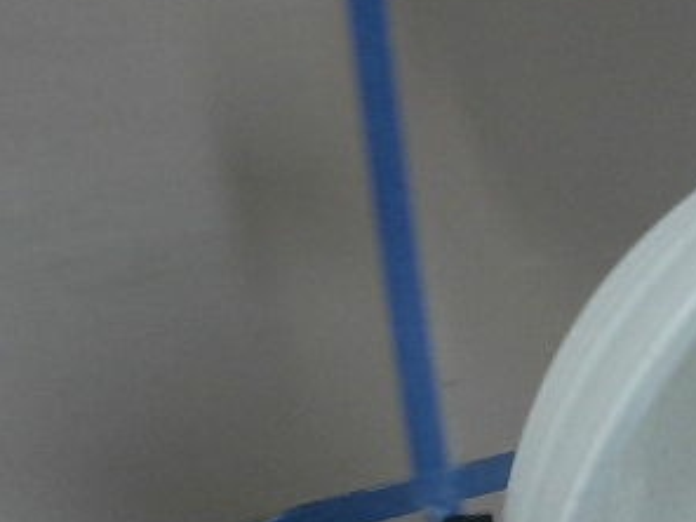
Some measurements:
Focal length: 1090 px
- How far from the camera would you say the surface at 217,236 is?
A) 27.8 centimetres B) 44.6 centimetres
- A)
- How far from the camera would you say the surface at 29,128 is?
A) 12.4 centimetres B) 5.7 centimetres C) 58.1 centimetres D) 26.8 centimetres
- D)
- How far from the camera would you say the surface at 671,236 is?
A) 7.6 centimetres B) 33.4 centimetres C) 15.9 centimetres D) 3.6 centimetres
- C)
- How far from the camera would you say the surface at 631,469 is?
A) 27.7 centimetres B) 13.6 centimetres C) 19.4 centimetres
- C)
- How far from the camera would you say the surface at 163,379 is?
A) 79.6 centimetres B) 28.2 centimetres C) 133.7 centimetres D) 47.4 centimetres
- B)
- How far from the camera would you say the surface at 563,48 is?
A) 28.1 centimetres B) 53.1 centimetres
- A)
